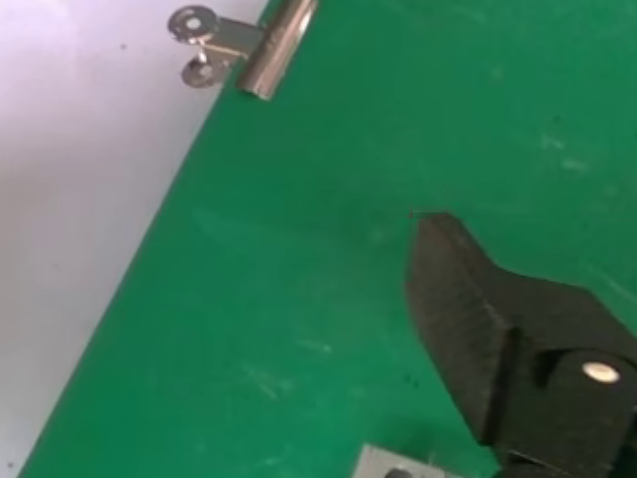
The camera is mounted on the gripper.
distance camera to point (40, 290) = 44.9 centimetres.
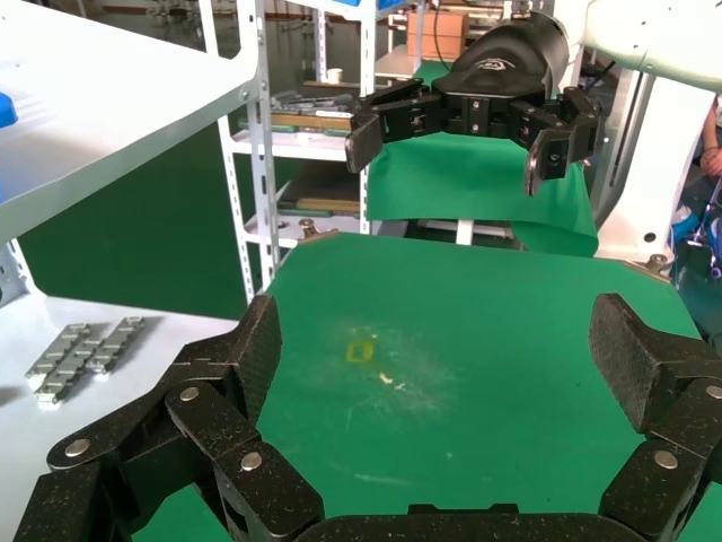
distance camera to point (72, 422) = 63.3 centimetres.
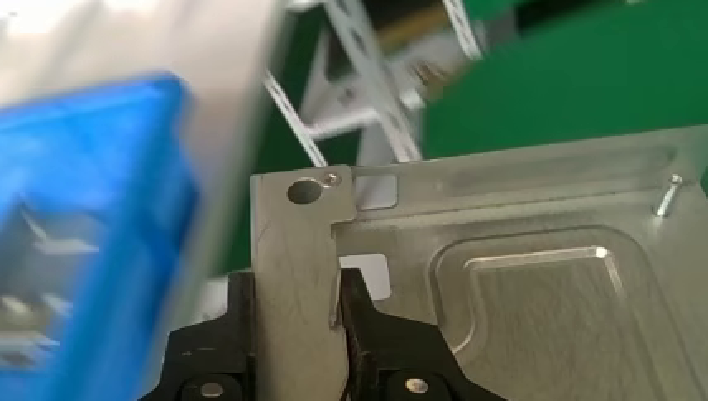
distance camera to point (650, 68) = 75.3 centimetres.
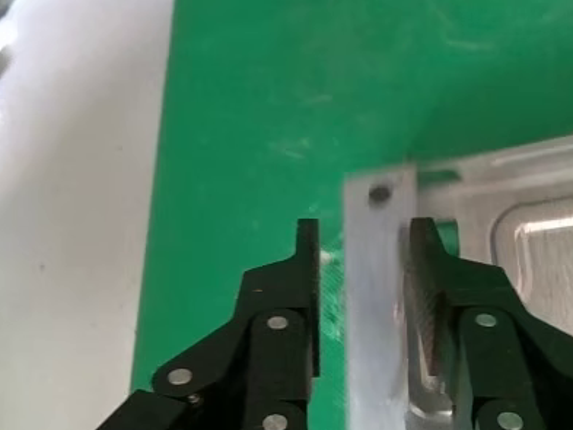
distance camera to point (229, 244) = 23.7 centimetres.
